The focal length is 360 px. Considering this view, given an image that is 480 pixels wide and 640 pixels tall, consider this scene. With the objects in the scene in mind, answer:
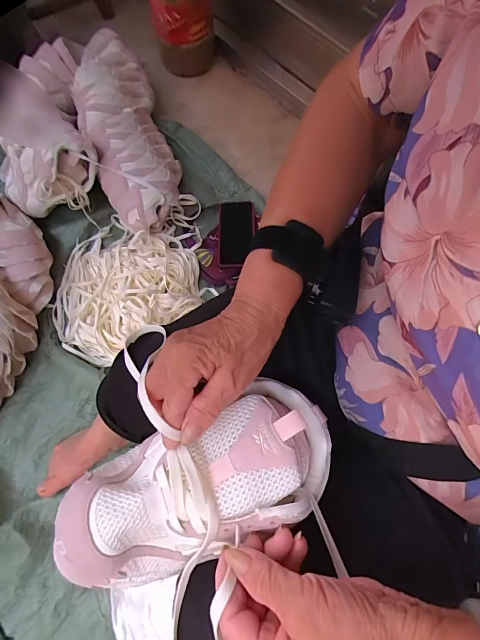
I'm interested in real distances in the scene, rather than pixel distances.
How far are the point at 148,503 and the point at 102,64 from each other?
967 millimetres

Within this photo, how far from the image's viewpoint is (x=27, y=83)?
786mm

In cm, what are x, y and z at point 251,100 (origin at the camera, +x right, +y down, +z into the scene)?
(3.5, -67.6, 109.9)

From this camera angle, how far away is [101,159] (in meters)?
0.796

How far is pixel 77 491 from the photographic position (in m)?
0.268

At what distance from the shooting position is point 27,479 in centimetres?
67.2

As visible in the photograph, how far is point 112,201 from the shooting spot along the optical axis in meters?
0.805

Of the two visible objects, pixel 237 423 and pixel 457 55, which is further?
pixel 237 423

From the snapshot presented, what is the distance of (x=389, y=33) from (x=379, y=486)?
1.107ft

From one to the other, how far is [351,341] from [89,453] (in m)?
0.537

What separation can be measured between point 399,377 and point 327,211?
14.7cm

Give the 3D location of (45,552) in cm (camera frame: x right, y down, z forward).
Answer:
(-34.1, 41.0, 62.9)

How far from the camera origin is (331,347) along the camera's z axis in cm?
35.6

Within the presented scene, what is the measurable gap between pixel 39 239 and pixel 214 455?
67.2 centimetres

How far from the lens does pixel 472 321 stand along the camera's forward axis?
7.64 inches

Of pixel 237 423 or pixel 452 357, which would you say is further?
pixel 237 423

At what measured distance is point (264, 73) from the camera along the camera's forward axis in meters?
1.074

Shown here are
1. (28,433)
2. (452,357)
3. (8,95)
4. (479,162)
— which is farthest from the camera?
(8,95)

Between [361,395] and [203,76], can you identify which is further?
[203,76]

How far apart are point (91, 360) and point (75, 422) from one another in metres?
0.125

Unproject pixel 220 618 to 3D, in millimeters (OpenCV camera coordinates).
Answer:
(-12, 180, 215)

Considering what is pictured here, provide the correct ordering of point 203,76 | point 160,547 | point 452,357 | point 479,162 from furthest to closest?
point 203,76 → point 160,547 → point 452,357 → point 479,162

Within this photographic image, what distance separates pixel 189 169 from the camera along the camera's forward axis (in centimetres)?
93.9
